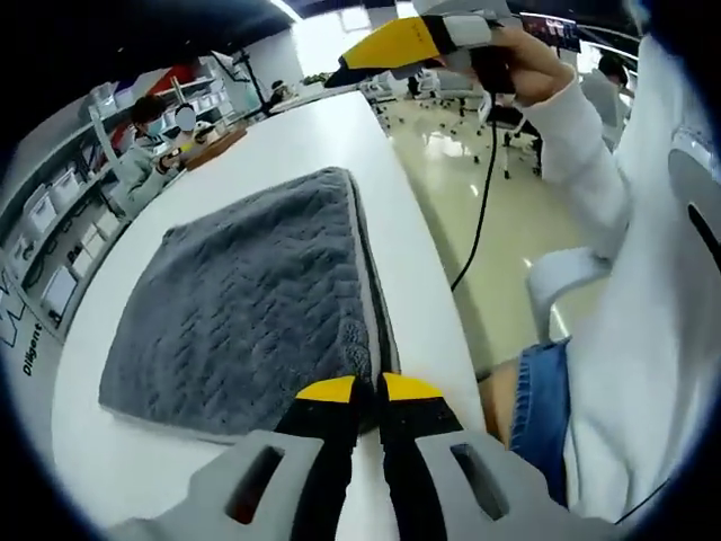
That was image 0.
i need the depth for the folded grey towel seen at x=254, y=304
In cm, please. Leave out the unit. 17.6
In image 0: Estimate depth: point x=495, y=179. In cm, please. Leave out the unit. 162.8
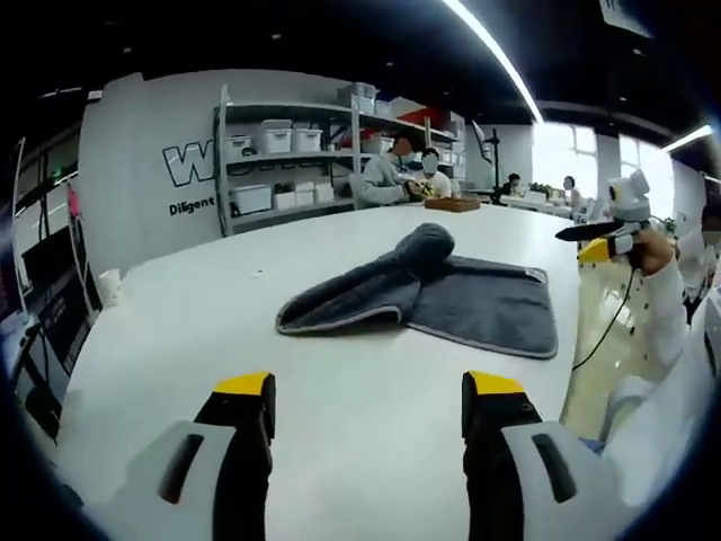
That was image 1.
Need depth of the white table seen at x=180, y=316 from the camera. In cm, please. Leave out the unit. 33.6
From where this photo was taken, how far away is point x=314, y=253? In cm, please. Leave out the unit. 64.0
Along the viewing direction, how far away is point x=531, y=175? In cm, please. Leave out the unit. 448.1
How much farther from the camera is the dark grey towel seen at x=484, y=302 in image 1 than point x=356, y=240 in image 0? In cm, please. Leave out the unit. 13.6
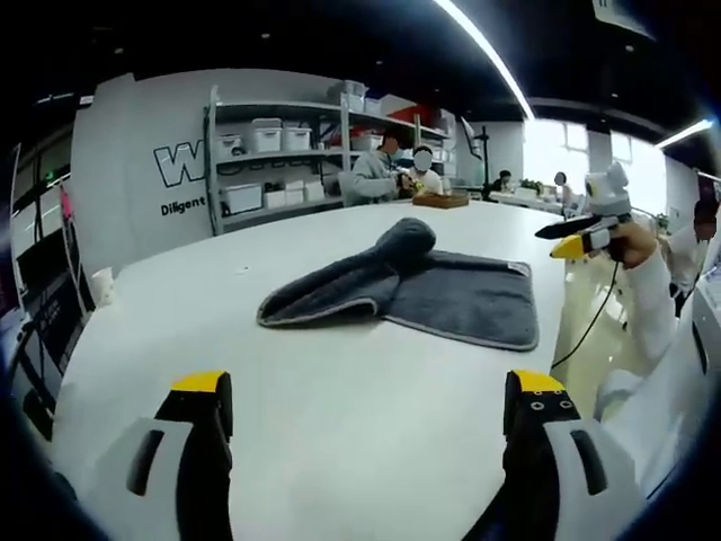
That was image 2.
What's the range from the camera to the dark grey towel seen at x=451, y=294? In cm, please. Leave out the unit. 35.3
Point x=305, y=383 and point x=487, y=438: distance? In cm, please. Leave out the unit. 17.8
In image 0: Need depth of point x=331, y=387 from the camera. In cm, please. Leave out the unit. 9.6
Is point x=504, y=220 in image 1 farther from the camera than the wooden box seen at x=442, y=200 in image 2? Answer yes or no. No.
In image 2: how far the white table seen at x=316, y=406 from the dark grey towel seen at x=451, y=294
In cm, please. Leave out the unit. 25.7
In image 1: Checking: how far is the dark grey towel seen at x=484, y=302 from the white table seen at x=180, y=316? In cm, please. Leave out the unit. 52.4
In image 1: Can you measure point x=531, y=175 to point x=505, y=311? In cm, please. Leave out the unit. 620.0
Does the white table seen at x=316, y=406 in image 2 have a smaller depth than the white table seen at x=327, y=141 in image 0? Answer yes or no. Yes.
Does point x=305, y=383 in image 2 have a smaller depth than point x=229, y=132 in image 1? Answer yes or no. Yes.
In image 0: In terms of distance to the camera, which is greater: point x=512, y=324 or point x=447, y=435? point x=512, y=324
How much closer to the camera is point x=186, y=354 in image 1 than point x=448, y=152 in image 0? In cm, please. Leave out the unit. 187.2
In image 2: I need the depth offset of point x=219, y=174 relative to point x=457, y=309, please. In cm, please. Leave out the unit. 181.0
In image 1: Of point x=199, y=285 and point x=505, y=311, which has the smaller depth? point x=505, y=311
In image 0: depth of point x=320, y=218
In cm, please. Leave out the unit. 23.3
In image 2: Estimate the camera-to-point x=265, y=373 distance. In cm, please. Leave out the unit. 22.7
